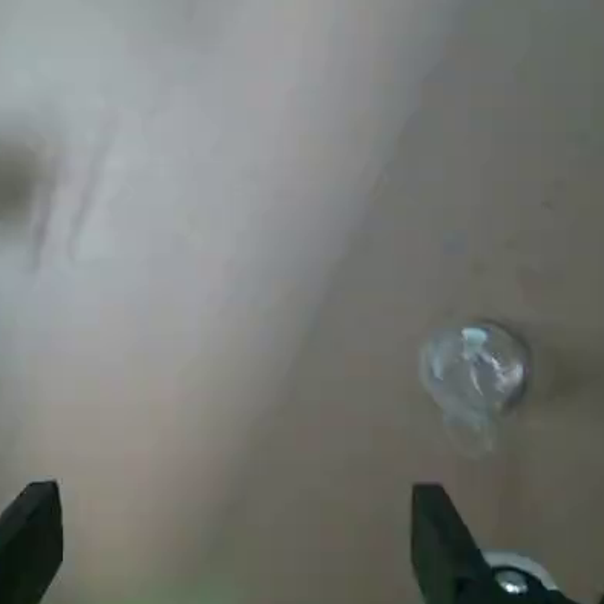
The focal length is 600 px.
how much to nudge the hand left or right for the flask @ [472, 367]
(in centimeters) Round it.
right: 18
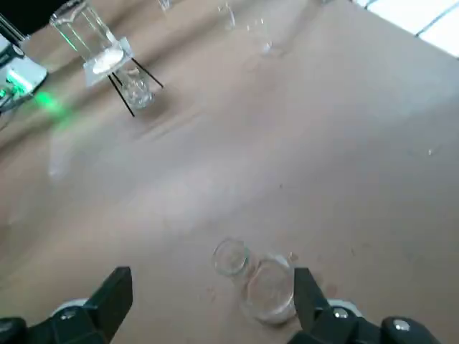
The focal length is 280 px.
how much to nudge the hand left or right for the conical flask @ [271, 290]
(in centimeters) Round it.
right: 6
